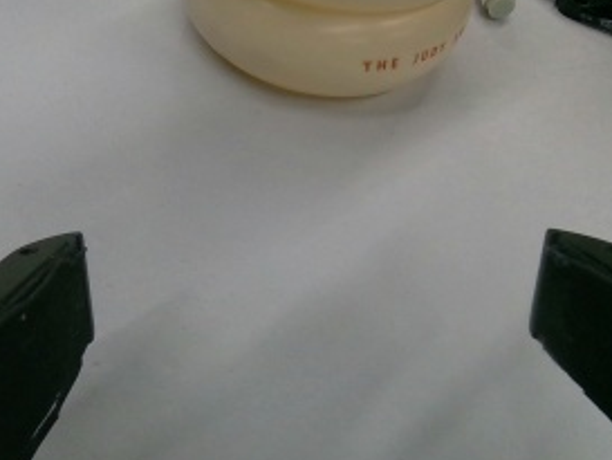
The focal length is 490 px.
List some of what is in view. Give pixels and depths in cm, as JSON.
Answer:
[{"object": "cup", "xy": [323, 32], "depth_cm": 14.2}]

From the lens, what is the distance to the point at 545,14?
221 millimetres

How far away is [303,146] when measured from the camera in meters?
0.158

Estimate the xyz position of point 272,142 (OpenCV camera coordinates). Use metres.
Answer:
(-0.011, -0.028, 0.156)

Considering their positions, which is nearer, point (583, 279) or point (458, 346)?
point (583, 279)

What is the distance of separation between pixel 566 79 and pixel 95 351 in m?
0.195

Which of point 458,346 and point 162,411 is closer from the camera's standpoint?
point 162,411

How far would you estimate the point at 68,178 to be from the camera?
0.136 m

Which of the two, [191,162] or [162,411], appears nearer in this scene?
[162,411]

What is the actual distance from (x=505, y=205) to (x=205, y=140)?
97 mm

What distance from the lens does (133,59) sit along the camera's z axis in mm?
166

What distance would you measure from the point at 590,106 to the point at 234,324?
6.26 inches

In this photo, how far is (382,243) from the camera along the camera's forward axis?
143 mm

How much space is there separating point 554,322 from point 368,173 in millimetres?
79

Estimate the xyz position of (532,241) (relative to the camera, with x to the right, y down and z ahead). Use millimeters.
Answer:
(68, 3, 153)

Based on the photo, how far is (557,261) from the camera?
0.087 metres

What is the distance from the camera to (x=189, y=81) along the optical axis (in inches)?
6.49

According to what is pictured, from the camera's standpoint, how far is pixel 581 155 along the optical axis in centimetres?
17.7
